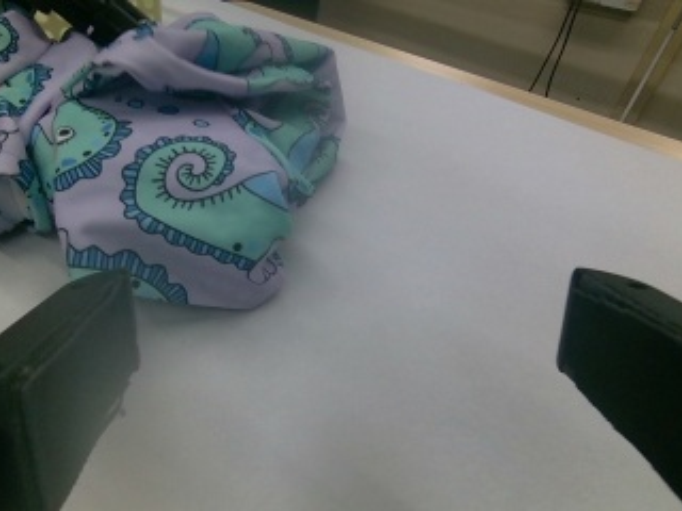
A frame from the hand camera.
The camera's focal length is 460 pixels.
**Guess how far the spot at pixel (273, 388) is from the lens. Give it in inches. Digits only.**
6.3

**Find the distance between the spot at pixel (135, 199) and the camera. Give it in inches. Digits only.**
6.4

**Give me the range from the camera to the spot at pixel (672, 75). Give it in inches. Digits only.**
46.6

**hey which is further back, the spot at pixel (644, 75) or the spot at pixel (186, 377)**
spot at pixel (644, 75)

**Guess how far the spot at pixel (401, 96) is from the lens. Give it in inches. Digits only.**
14.7

